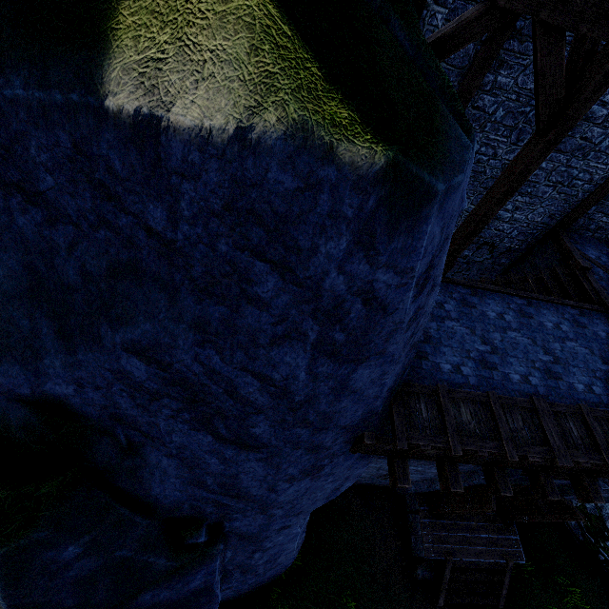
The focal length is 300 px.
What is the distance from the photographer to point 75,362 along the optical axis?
10.9 feet

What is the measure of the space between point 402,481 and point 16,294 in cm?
600

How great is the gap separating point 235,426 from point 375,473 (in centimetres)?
532

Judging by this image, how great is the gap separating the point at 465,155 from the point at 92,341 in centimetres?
440

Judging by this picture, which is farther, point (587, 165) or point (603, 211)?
point (603, 211)

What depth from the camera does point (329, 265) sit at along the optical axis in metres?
2.76

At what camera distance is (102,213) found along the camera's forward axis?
8.97ft

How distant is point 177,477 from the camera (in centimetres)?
437

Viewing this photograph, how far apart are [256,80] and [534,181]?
951 cm

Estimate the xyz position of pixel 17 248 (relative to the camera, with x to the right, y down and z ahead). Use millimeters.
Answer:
(-2749, -533, 2918)

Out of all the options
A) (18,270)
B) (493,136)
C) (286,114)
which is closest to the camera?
(286,114)

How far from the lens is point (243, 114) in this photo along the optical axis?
2197 mm

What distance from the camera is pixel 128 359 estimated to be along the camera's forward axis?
10.8 ft

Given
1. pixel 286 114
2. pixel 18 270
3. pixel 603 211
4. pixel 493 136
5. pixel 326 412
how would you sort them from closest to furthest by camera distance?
pixel 286 114
pixel 18 270
pixel 326 412
pixel 493 136
pixel 603 211

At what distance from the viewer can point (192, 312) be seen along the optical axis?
3051 millimetres

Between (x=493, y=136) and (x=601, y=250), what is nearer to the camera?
(x=493, y=136)

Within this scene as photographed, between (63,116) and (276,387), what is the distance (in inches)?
123

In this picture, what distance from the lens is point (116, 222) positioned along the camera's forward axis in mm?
2760

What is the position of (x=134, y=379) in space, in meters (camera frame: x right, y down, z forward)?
(-1.92, 0.84, 3.43)

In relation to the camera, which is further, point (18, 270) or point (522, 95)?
point (522, 95)

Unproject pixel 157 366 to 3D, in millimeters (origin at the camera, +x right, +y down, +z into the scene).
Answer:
(-1621, 687, 3357)

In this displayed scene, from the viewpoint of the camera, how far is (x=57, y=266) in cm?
300

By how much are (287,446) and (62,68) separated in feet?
14.9
